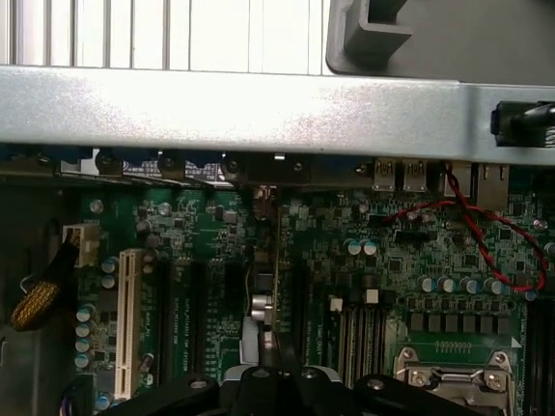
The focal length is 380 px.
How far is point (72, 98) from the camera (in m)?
0.08
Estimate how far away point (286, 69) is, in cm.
24.8
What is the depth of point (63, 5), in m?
0.25
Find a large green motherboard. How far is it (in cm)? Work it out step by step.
Position in the image: (400, 298)
Edges: (79, 282), (526, 314)
Span in the image = sqrt((526 - 79)^2 + (314 - 282)^2) = 448 px
Physical span ≈ 27.5 cm
Distance = focal length * physical span / span in the image = 380 * 27.5 / 448 = 23.3 cm
